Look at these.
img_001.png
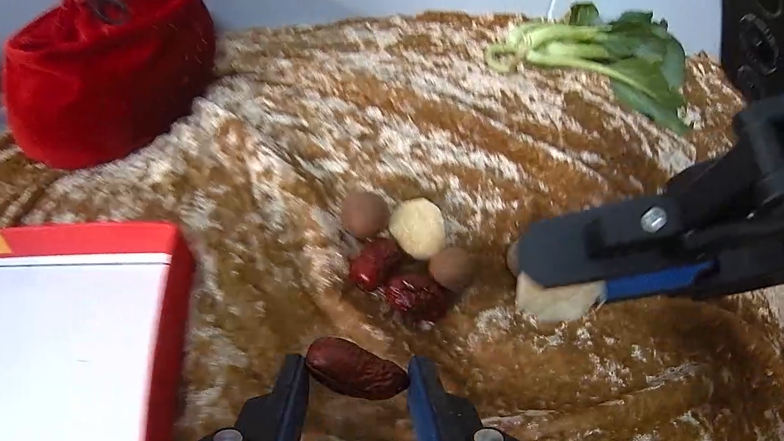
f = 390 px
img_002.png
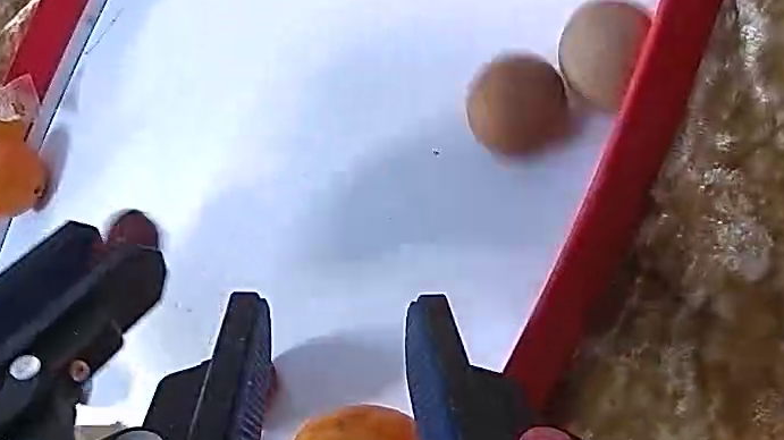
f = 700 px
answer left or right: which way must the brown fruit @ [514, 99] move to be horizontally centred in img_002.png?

left

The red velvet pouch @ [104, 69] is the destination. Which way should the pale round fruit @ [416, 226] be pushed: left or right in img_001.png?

left

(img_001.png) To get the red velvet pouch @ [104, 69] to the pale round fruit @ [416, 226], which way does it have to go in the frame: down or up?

down

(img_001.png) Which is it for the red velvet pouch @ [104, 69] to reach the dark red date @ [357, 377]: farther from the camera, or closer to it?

closer

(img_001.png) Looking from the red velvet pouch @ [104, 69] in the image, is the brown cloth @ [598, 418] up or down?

down

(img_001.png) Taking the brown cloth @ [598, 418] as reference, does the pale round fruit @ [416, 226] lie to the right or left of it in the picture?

left

